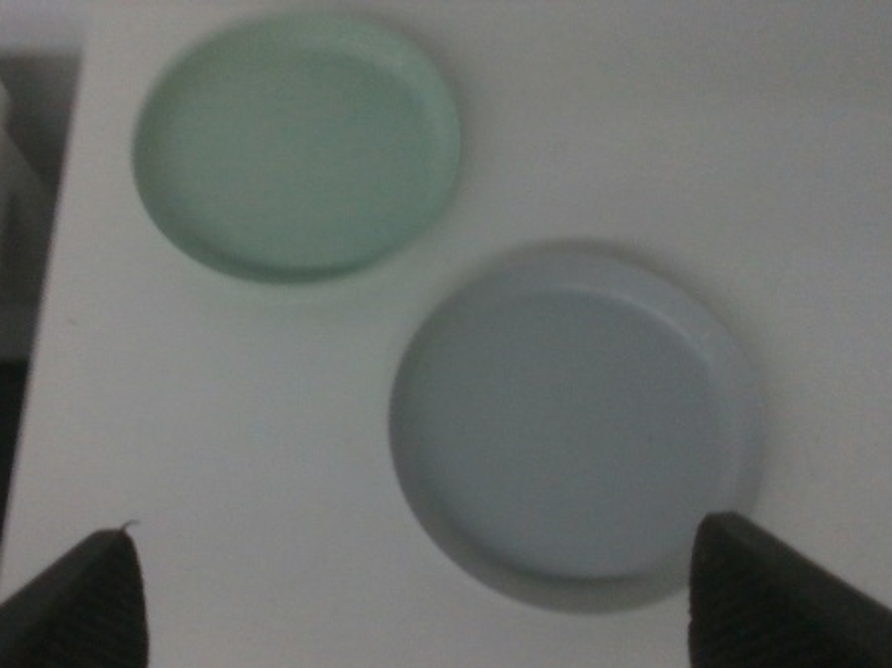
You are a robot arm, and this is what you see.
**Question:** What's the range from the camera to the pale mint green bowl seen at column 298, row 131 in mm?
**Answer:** 527

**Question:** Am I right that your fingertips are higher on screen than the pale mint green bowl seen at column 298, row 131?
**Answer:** no

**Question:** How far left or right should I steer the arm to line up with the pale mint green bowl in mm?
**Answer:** 55 to the left

